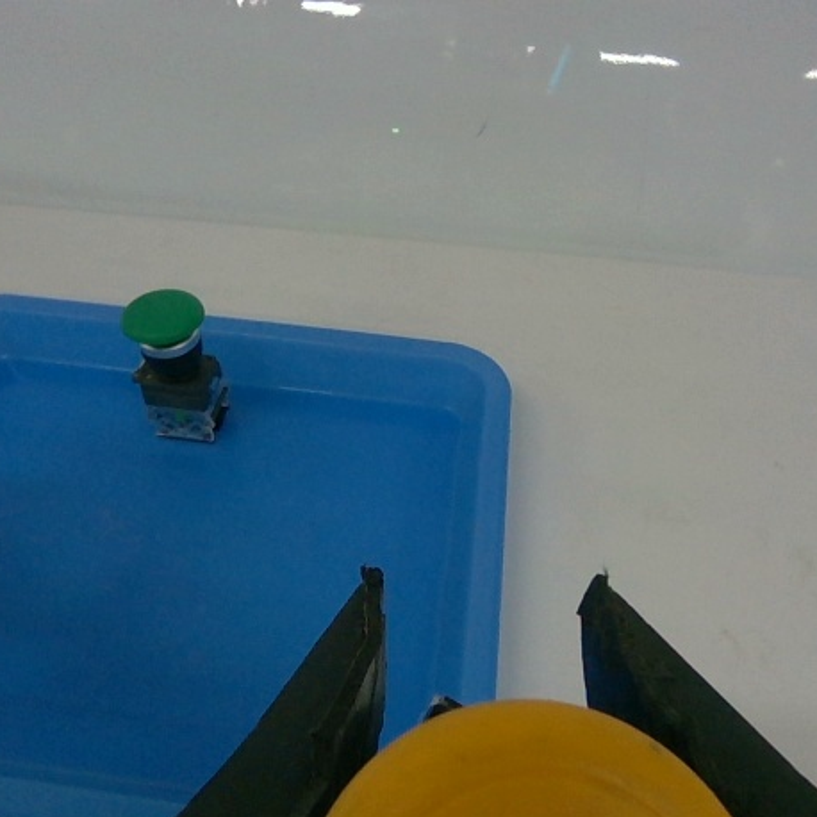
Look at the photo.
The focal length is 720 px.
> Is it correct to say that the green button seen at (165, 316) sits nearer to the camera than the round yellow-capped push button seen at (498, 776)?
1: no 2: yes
1
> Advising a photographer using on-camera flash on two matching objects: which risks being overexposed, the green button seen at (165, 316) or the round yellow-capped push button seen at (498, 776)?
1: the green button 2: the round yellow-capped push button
2
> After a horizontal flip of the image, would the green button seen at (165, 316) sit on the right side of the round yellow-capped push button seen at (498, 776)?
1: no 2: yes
2
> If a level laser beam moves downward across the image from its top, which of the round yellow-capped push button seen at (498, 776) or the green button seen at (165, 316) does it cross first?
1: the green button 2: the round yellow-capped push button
1
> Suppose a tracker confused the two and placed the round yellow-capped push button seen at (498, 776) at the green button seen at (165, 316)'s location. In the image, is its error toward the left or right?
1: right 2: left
2
